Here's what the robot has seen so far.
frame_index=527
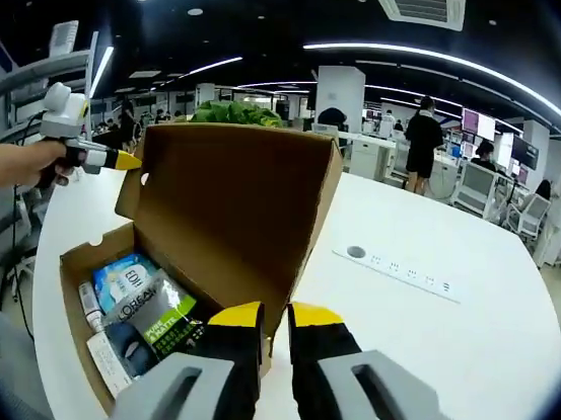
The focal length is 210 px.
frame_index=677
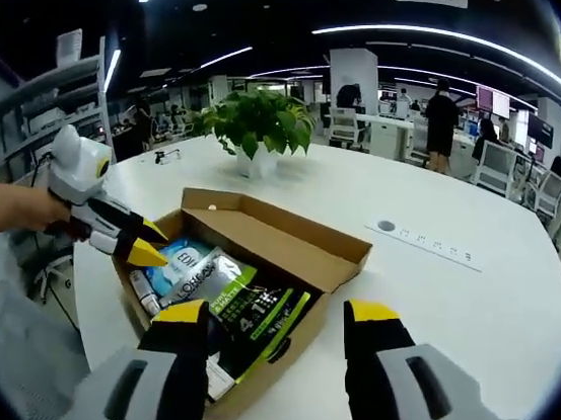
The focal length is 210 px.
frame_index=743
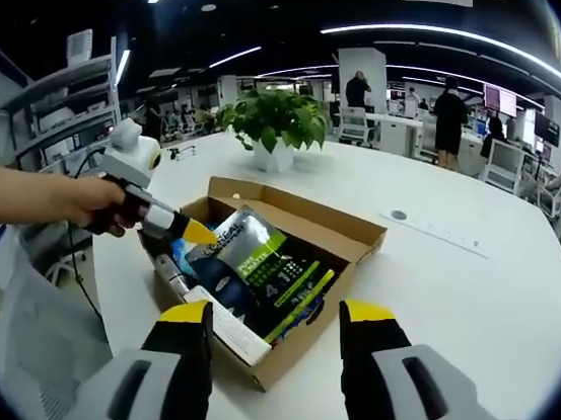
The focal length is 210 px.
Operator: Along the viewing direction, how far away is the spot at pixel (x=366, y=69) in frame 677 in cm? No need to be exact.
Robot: 425 cm
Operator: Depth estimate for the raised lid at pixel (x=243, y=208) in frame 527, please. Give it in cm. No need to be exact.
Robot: 19 cm
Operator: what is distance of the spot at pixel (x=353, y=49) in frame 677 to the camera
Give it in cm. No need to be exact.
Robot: 411 cm
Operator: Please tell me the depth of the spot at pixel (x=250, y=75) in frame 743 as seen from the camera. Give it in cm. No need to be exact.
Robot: 550 cm
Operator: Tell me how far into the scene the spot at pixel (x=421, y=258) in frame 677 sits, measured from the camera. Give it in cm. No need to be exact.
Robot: 34 cm
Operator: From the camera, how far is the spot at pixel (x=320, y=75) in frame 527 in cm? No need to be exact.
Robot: 484 cm
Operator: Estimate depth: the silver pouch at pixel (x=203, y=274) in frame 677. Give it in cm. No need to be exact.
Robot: 26 cm
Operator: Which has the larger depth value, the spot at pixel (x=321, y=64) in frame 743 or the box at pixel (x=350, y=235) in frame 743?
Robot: The spot at pixel (x=321, y=64) in frame 743
